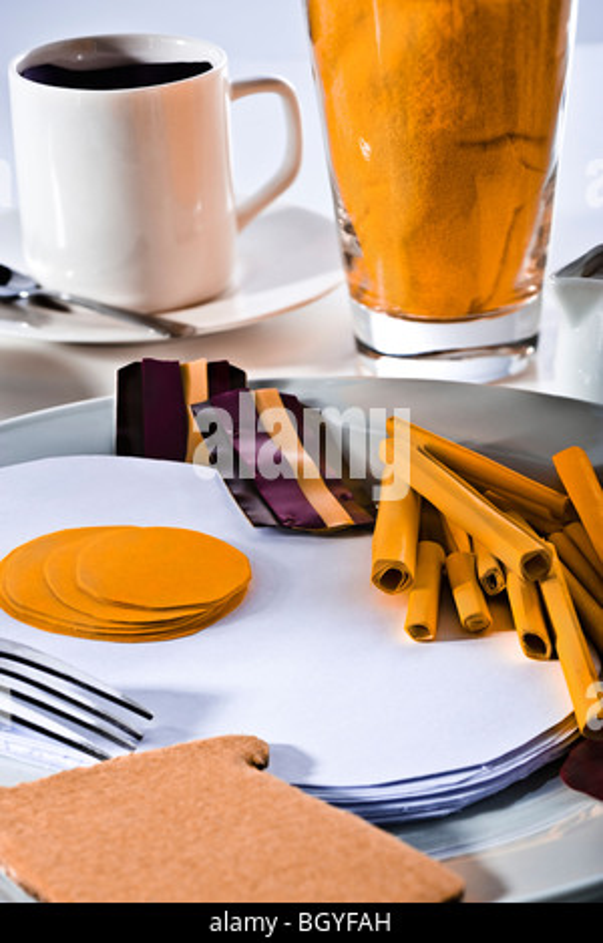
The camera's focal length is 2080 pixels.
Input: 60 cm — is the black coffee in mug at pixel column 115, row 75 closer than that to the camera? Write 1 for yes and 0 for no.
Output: 0
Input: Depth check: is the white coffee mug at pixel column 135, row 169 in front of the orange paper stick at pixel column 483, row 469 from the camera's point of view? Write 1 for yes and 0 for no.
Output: 0
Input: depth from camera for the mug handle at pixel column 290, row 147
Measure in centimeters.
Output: 83.7 cm.
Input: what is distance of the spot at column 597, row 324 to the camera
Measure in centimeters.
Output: 69.2 cm.
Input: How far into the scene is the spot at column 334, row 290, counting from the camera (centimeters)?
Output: 80.3 cm.
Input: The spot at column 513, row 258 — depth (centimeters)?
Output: 71.5 cm.
